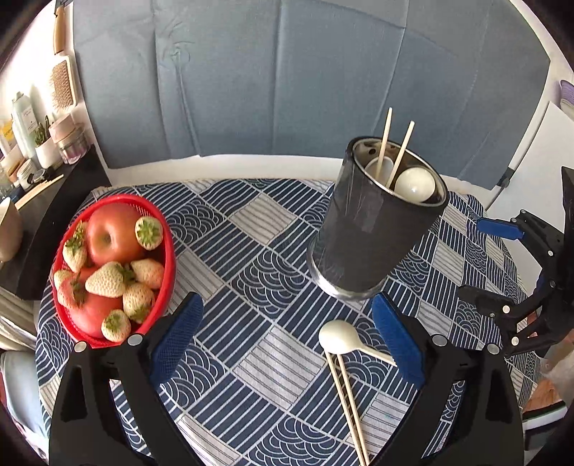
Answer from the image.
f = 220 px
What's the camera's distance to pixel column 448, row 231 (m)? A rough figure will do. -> 0.36 m.
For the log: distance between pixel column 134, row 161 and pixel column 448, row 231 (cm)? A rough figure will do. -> 67 cm.
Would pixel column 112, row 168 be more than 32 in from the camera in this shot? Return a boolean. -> False
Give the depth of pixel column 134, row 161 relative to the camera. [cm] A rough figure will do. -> 37 cm.
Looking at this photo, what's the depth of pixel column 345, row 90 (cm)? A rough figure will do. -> 31 cm.
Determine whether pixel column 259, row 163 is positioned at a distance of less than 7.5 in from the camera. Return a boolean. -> False
